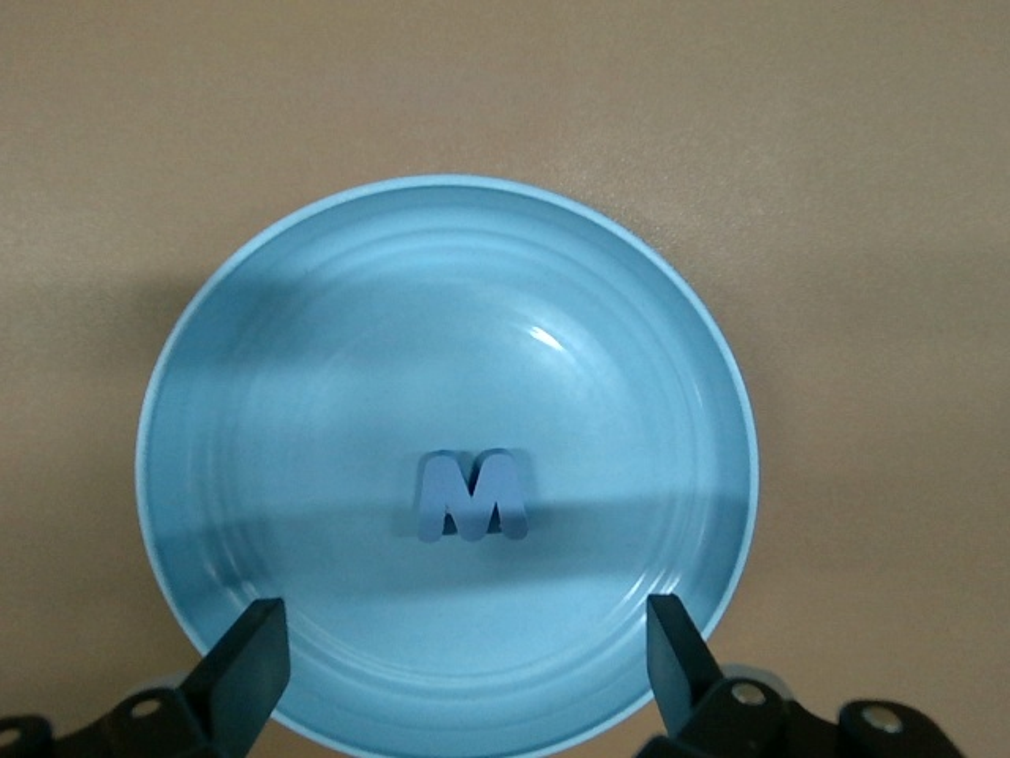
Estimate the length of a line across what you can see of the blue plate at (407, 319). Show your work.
Actual size ~ 19.5 cm
Edge pixels: (138, 466), (756, 466)
Size in pixels = 756 - 138 = 618 px
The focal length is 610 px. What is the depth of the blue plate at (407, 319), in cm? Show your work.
Depth = focal length * actual size / size in pixels = 610 * 19.5 / 618 = 19.2 cm
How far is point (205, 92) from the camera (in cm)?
19.8
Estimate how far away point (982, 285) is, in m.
0.216
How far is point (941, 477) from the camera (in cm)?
22.6
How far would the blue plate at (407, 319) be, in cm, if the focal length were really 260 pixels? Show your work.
Depth = focal length * actual size / size in pixels = 260 * 19.5 / 618 = 8.2 cm
